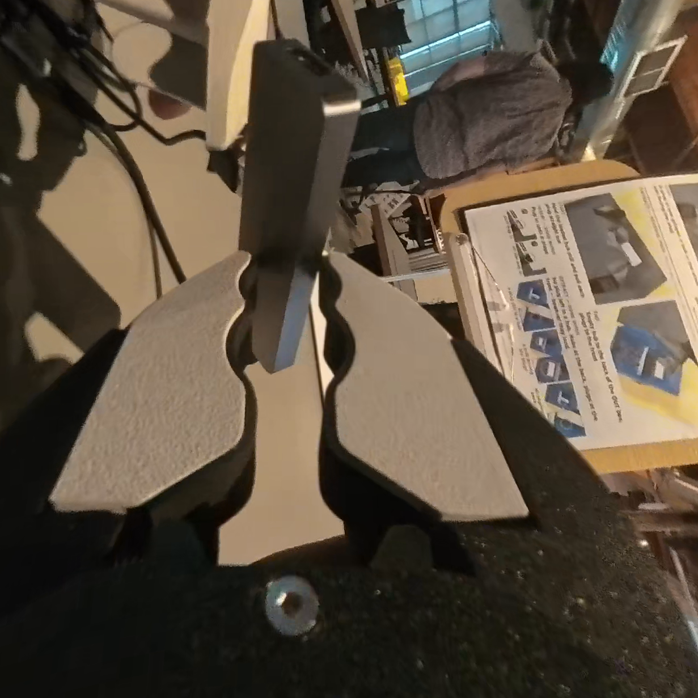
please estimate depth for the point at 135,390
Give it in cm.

8cm

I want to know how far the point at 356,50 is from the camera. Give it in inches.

92in

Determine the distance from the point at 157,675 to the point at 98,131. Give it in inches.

9in

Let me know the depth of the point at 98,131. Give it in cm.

20cm

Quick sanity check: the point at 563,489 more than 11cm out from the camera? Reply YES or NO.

NO

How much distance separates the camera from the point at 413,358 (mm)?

90mm

